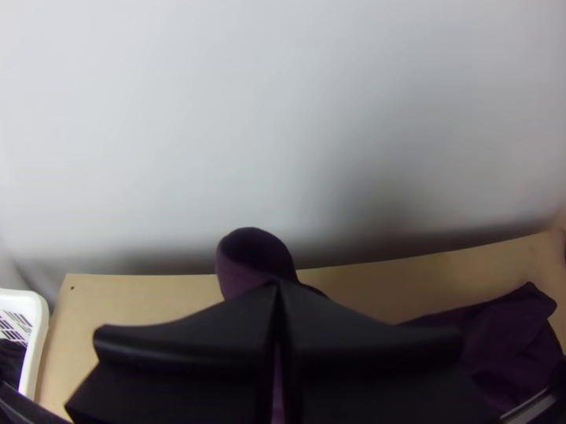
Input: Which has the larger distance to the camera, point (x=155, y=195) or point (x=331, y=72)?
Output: point (x=155, y=195)
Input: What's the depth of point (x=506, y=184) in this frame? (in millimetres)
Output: Roughly 463 mm from the viewpoint.
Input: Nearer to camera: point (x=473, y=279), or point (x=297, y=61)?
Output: Closer: point (x=297, y=61)
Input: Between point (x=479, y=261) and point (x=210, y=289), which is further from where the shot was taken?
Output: Point (x=479, y=261) is further.
